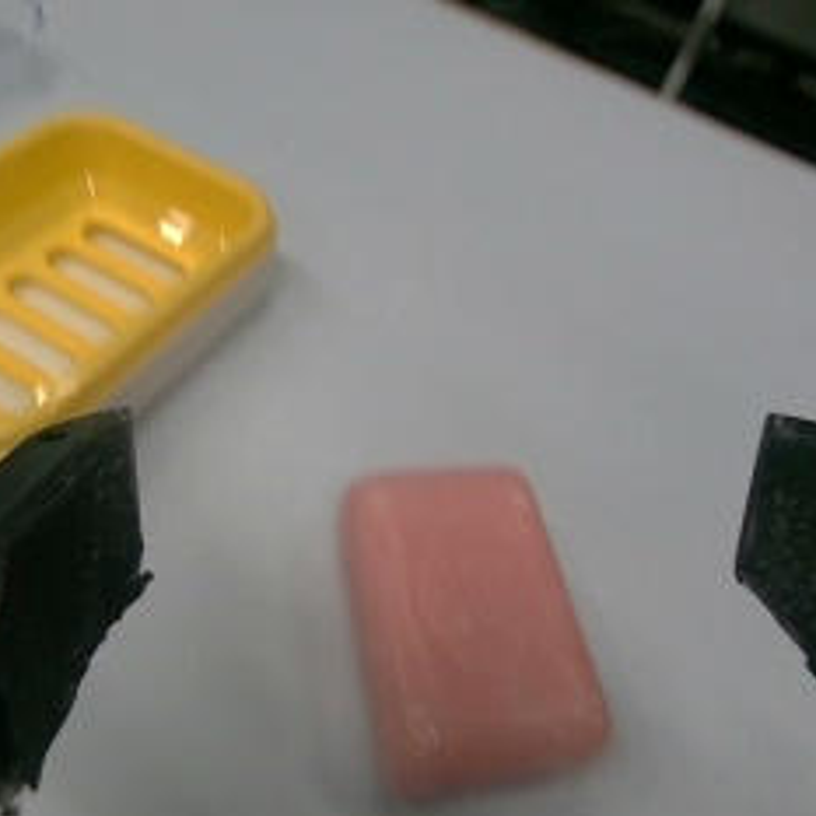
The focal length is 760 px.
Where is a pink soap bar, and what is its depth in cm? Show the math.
Position in the image: (481, 674)
Opposite edges: (439, 474), (503, 779)
Size in the image = √((503 − 439)² + (779 − 474)²) = 312 px
True size ≈ 7.6 cm
Depth = focal length × true size / size in the image = 760 × 7.6 / 312 = 18.5 cm
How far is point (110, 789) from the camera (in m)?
0.174
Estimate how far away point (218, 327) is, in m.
0.243
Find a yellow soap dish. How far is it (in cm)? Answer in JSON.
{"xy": [15, 302], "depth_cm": 24.1}
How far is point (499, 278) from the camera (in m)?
0.303
